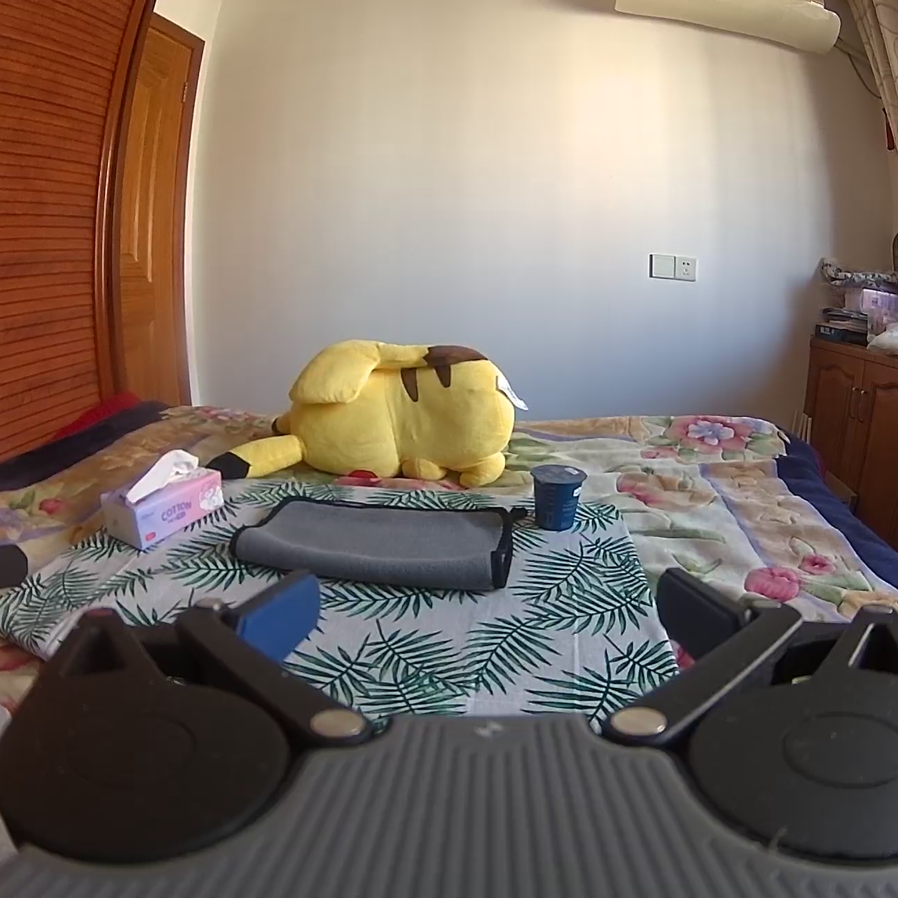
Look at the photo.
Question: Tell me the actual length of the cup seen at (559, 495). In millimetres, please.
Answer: 79 millimetres.

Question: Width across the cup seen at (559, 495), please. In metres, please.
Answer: Around 0.052 metres, I'd say.

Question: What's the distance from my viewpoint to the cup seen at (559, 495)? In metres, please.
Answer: 0.583 metres from the camera.

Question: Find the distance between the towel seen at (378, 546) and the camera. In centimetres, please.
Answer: It's 51.9 centimetres away.

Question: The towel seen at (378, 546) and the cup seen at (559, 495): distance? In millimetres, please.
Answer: Looks like 211 millimetres.

